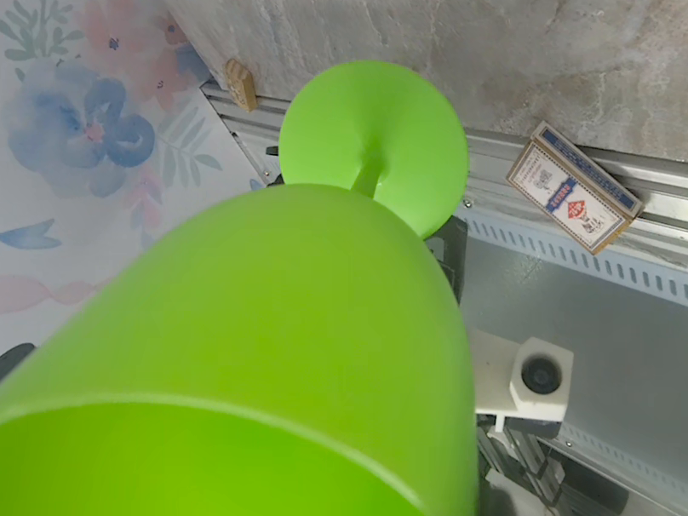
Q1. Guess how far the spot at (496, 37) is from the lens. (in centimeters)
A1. 35.4 cm

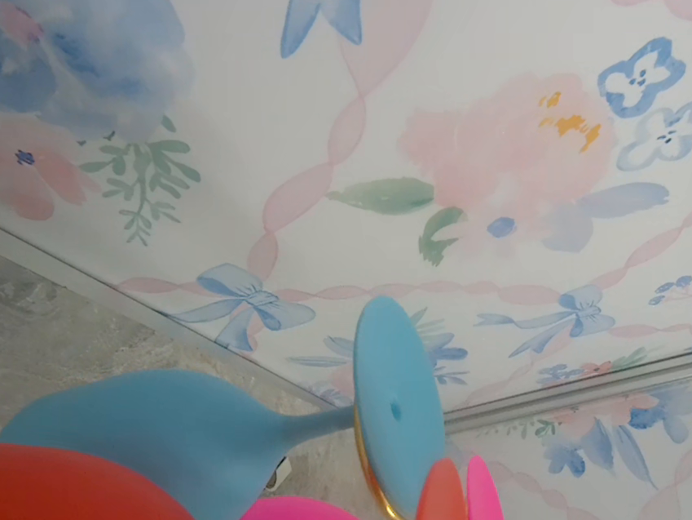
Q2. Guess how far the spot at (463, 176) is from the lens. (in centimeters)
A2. 45.6 cm

